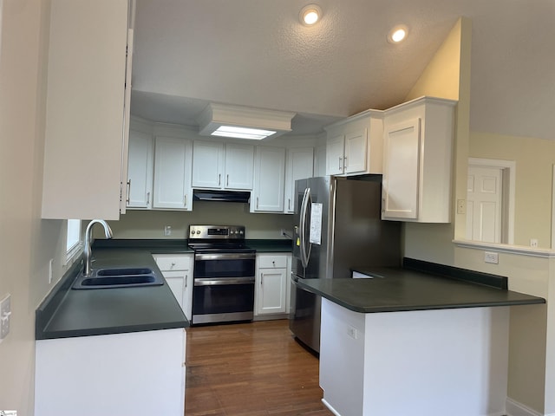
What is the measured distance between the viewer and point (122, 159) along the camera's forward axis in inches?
65.8

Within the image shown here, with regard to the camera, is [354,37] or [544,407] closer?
[544,407]

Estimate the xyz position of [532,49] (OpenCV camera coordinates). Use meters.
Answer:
(2.22, -1.38, 3.33)

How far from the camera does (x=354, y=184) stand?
3422mm

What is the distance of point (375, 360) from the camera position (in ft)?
7.11

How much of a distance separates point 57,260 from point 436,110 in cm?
280

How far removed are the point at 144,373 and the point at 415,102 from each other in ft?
8.82

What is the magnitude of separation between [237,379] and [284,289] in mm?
1710

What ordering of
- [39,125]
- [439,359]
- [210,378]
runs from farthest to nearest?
[210,378] > [439,359] > [39,125]

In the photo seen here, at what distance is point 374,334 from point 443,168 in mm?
1536

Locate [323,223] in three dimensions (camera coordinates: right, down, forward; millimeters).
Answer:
(421, 138, 3471)

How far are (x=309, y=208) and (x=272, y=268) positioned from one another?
1181 millimetres

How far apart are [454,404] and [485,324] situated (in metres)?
0.53

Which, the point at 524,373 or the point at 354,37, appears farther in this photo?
the point at 354,37

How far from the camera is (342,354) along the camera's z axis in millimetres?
2359

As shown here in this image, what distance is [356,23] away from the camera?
2955 mm

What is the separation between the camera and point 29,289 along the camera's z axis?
1.43 meters

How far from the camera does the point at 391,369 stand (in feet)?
7.24

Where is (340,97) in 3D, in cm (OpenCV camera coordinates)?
(59, -104, 361)

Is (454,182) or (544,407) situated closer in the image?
(544,407)

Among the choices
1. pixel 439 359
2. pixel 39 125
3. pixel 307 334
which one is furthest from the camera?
pixel 307 334

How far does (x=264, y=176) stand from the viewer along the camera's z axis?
4766mm

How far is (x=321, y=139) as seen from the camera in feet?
15.5
